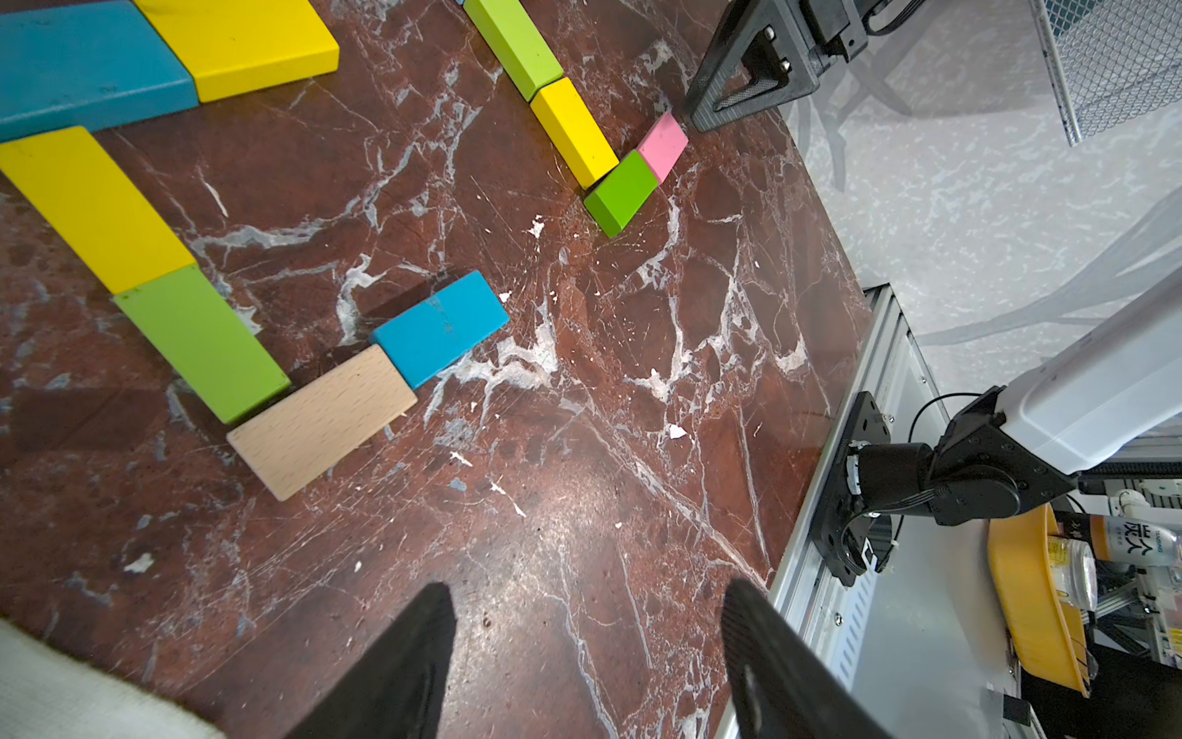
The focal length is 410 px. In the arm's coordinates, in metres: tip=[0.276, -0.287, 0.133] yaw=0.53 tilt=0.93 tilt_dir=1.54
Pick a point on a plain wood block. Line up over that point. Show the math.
Plain wood block: at (322, 422)
Spot straight below the gripper: (436, 547)
Offset right in the picture ≈ -0.052 m
Offset up in the picture ≈ 0.048 m
Picture right, in the arm's axes = (cos(yaw), sin(yaw)) = (cos(0.53), sin(0.53)) = (0.863, 0.506)
Picture up, in the arm's axes = (-sin(yaw), cos(yaw)) = (-0.506, 0.863)
Move = offset right · picture right + offset up · picture up = -0.052 · (0.863, 0.506) + 0.048 · (-0.506, 0.863) = (-0.069, 0.015) m
New position = tip + move = (0.276, -0.287) + (-0.069, 0.015) = (0.207, -0.272) m
Length of the move = √((-0.069)² + 0.015²) = 0.071 m
Lined up to begin with (within 0.02 m)? 0.071 ≥ 0.02, so no
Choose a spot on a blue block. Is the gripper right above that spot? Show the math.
Blue block: at (442, 327)
Spot straight below the gripper: (436, 547)
Offset right in the picture ≈ -0.010 m
Offset up in the picture ≈ 0.093 m
Picture right, in the arm's axes = (cos(yaw), sin(yaw)) = (cos(0.53), sin(0.53)) = (0.863, 0.506)
Picture up, in the arm's axes = (-sin(yaw), cos(yaw)) = (-0.506, 0.863)
Move = offset right · picture right + offset up · picture up = -0.010 · (0.863, 0.506) + 0.093 · (-0.506, 0.863) = (-0.056, 0.075) m
New position = tip + move = (0.276, -0.287) + (-0.056, 0.075) = (0.220, -0.212) m
Length of the move = √((-0.056)² + 0.075²) = 0.094 m
Lined up (within 0.02 m)? 0.094 ≥ 0.02, so no
